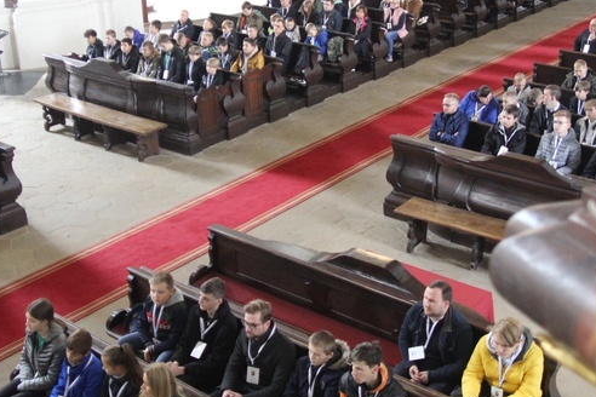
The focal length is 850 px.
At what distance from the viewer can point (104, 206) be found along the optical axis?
9.37 m

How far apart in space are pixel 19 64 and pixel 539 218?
1482 centimetres

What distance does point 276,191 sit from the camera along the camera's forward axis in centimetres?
957

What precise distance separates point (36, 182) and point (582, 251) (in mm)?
9512

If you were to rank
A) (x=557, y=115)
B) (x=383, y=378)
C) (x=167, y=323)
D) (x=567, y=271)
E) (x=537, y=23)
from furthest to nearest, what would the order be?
(x=537, y=23) > (x=557, y=115) > (x=167, y=323) > (x=383, y=378) > (x=567, y=271)

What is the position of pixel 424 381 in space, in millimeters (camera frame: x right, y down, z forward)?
(788, 1141, 5366)

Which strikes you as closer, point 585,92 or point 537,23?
point 585,92

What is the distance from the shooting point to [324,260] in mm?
6411

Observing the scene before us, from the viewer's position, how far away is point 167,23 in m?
17.9

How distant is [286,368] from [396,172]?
3760 mm

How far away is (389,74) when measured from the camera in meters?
13.9

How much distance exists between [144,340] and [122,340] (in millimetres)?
151

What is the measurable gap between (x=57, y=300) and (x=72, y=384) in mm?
2289

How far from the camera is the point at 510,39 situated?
16065 mm

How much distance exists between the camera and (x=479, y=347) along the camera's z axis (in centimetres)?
509

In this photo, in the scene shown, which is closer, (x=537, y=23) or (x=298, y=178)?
(x=298, y=178)

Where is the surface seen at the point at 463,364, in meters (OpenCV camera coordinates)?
(1.03, 1.04, 5.37)

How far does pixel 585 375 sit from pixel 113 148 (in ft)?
33.7

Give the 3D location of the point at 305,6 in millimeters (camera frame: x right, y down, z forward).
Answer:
(133, -3225, 14177)

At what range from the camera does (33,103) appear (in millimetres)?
13078

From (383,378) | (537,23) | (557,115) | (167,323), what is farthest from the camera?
(537,23)

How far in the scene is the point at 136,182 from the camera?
9.97 m

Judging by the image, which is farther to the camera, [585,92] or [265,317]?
[585,92]
